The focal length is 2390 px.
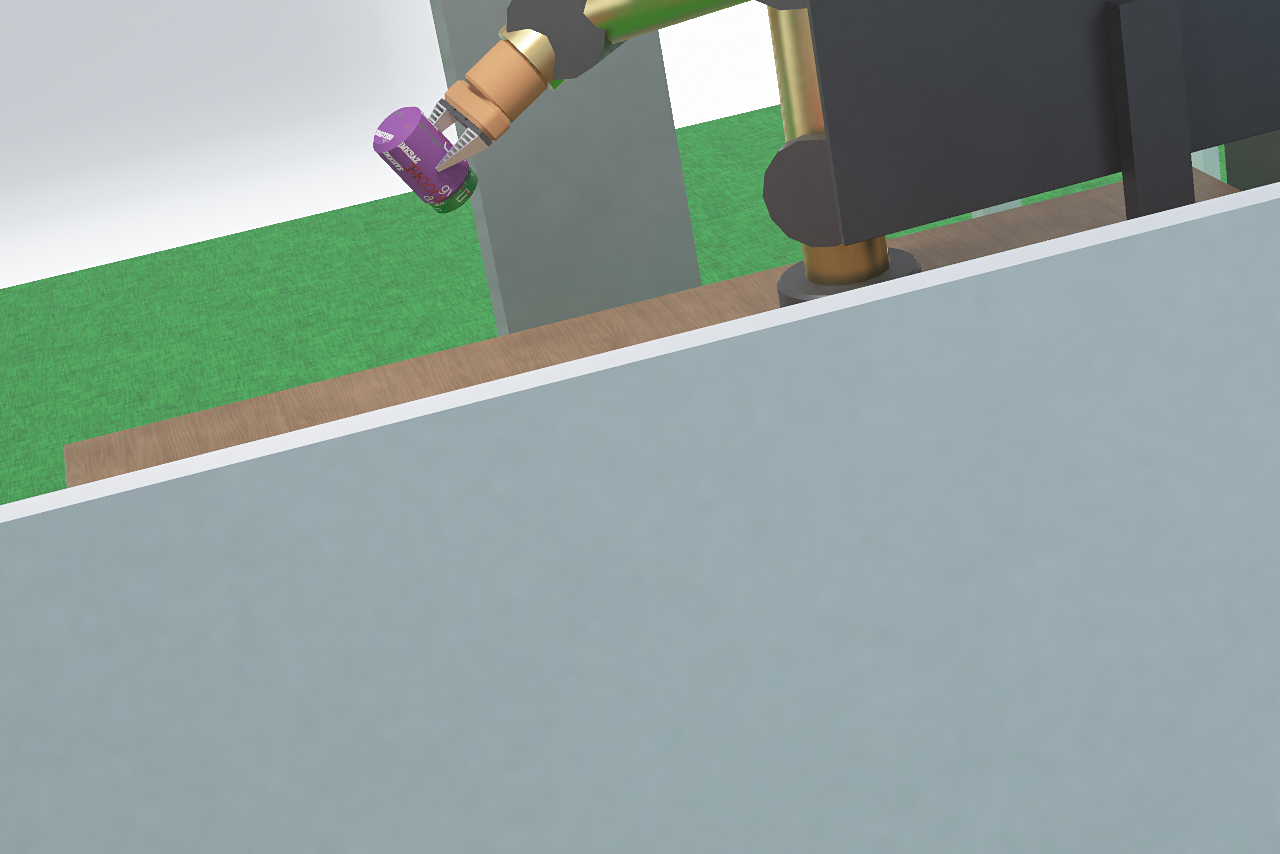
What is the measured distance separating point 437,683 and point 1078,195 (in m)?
1.545

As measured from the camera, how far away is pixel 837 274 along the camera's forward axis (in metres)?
2.222

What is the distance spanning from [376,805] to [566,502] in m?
0.163

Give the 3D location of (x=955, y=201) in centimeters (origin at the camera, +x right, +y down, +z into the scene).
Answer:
(27.2, -19.5, 206.1)

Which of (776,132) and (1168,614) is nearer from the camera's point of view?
(1168,614)

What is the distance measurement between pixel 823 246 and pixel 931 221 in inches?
6.27

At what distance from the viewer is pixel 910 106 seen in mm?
2019

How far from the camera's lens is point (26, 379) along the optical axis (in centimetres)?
529.7

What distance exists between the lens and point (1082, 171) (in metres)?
2.089

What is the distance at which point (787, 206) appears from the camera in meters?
2.191

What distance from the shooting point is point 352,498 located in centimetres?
101.5

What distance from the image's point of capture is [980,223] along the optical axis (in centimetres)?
242.9

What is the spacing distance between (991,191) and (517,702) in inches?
43.82

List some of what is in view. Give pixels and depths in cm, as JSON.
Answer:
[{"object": "jar", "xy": [420, 158], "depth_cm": 233.2}]

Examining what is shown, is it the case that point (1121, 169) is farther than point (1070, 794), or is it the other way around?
point (1121, 169)

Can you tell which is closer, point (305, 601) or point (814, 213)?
point (305, 601)

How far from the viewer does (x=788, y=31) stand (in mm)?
2141

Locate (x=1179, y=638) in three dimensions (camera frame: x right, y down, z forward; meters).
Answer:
(0.259, 0.101, 1.145)
